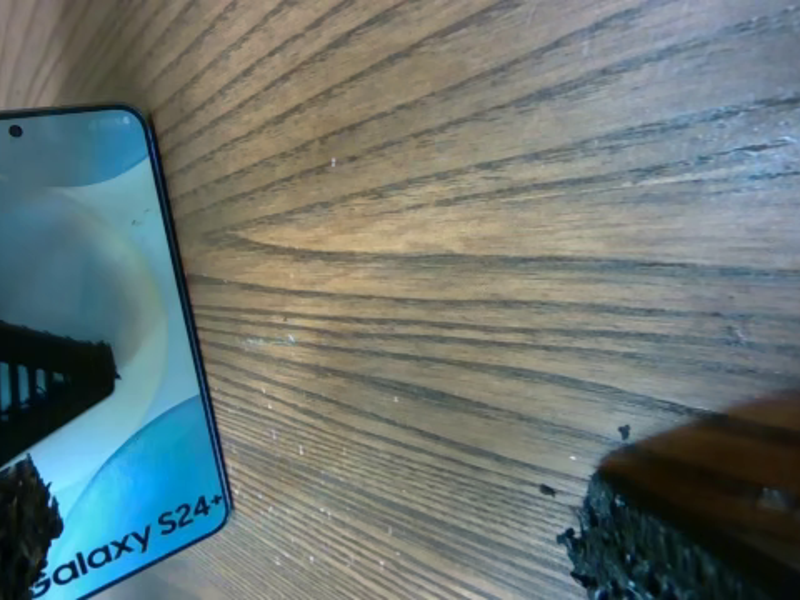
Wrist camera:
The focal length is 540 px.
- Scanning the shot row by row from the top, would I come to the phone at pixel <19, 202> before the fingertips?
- Yes.
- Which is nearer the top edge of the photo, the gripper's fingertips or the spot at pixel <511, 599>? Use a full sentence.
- The gripper's fingertips are closer to the top edge than the spot at pixel <511, 599>.
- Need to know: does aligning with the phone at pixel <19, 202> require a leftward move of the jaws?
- Yes
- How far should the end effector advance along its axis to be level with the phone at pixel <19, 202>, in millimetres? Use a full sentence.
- The forward offset of the phone at pixel <19, 202> from the gripper's fingertips along the gripper's pointing direction is 78 millimetres.
